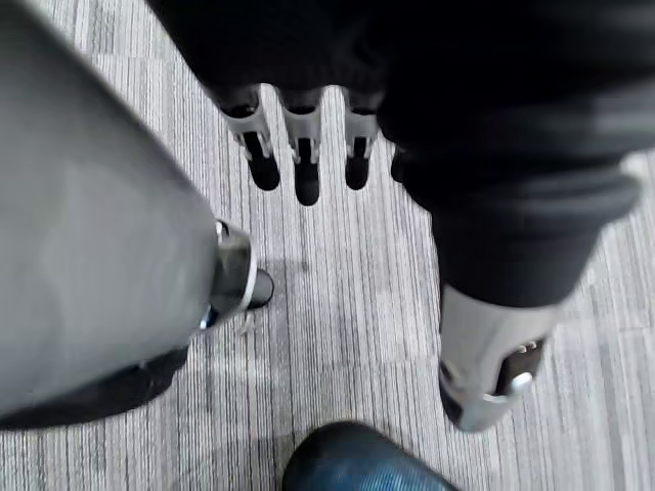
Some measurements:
Question: Distance of point x=219, y=85 relative to point x=172, y=84 (mm)?
Answer: Roughly 441 millimeters

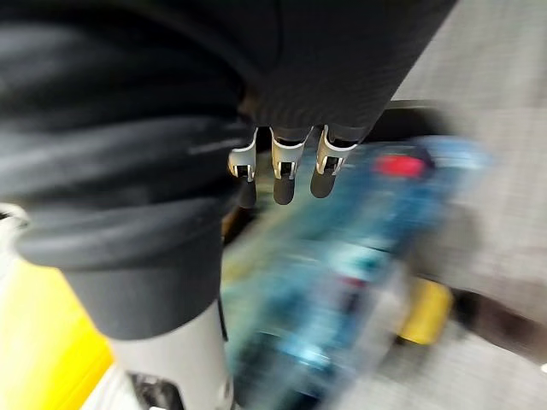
Question: Distance of point x=508, y=290 relative to point x=508, y=22 (mm)?
Answer: Roughly 619 millimeters

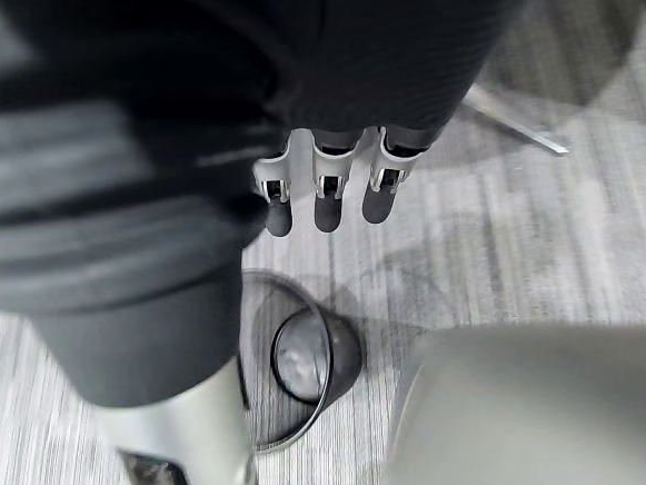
Question: Distance of point x=299, y=329 relative to point x=573, y=369 (mm)?
Answer: Roughly 536 millimeters

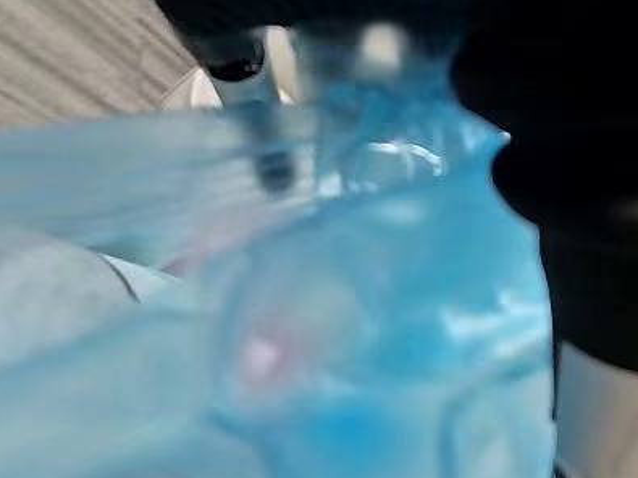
Question: Distance of point x=564, y=436 relative to point x=627, y=201 (mm)?
Answer: Roughly 39 millimeters

